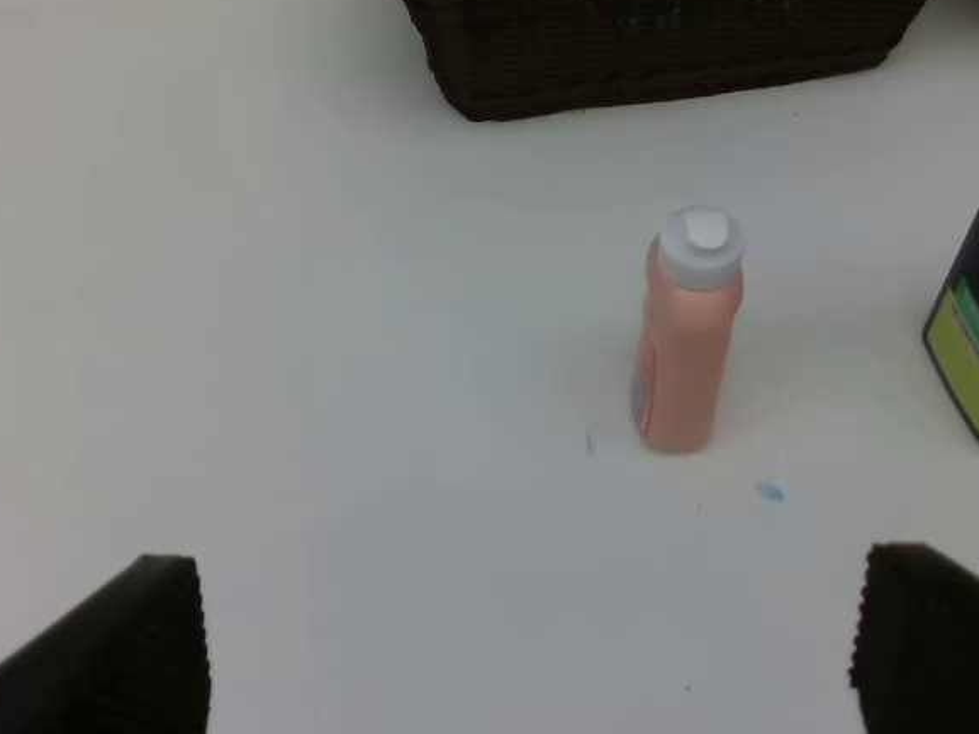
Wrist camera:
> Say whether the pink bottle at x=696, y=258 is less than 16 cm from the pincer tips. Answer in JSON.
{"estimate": false}
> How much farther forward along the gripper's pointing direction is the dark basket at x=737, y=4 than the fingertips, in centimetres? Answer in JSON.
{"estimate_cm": 41.5}
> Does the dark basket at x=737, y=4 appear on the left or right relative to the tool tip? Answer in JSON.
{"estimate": "right"}
